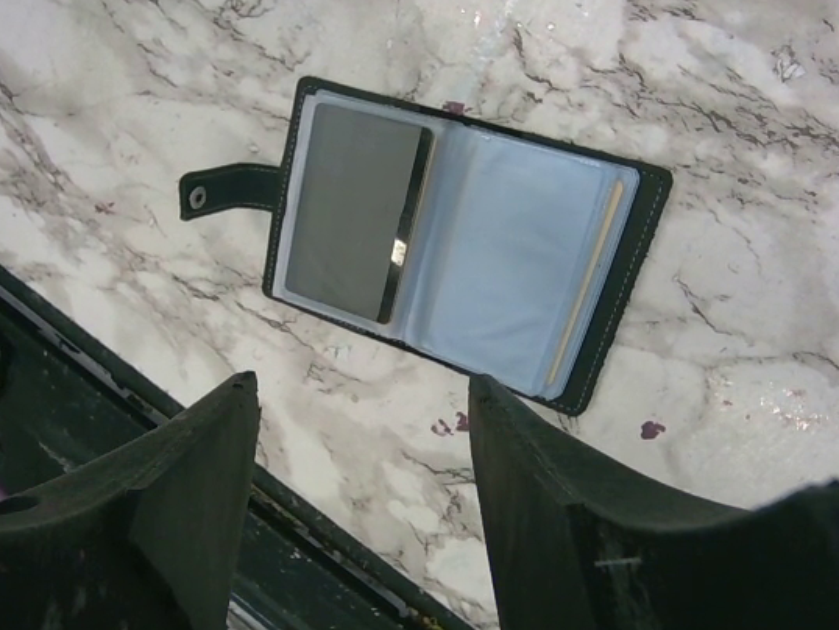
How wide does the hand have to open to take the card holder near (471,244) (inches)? ~3.9 inches.
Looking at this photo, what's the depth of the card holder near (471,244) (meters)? ~0.246 meters.
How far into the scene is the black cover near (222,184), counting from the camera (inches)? ~10.5 inches.
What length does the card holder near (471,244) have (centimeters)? ~15.6 centimeters.
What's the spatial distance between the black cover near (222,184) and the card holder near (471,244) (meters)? ~0.111 meters.
